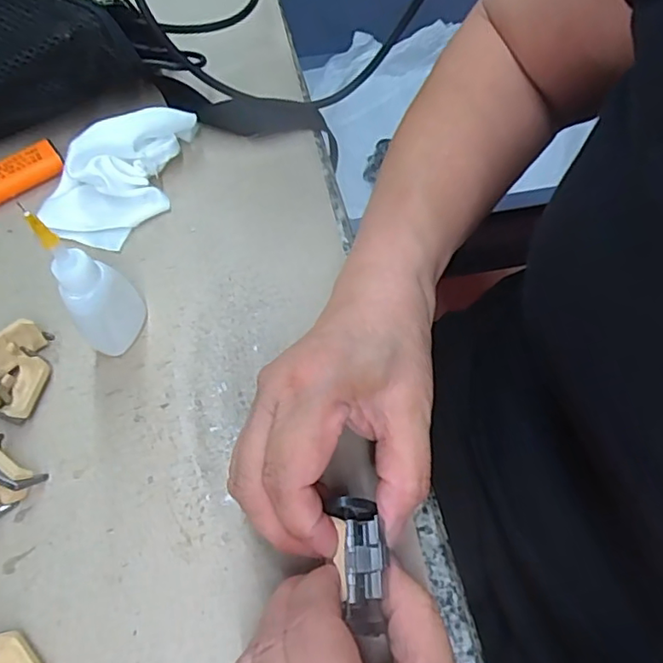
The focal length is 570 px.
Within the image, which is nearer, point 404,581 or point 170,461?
point 404,581

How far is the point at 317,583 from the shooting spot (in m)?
0.199

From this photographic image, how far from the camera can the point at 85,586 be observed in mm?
244

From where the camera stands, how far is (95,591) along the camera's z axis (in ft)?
0.795

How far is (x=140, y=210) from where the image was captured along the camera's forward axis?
333 millimetres

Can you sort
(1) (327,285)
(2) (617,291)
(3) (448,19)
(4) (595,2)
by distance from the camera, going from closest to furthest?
(2) (617,291) → (4) (595,2) → (1) (327,285) → (3) (448,19)

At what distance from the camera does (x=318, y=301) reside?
0.303m

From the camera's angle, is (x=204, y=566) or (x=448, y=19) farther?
(x=448, y=19)

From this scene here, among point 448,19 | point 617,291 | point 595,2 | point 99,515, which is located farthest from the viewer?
point 448,19

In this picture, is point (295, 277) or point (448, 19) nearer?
point (295, 277)

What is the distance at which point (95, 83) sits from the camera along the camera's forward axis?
34.9 centimetres

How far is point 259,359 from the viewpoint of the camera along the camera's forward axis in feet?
0.951

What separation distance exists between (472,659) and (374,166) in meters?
0.557

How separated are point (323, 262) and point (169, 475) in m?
0.137

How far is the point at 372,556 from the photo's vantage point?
0.707 feet

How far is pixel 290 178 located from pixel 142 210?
0.295 ft

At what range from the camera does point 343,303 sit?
0.800 feet

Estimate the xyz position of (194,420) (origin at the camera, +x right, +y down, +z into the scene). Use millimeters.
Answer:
(-66, 43, 274)

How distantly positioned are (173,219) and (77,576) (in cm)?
19.5

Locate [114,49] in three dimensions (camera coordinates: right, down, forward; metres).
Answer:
(-0.129, -0.168, 0.339)

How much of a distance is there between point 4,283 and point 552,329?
11.27 inches

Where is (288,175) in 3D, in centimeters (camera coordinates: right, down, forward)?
(-2.7, -9.6, 35.1)

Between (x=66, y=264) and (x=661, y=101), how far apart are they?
227 millimetres
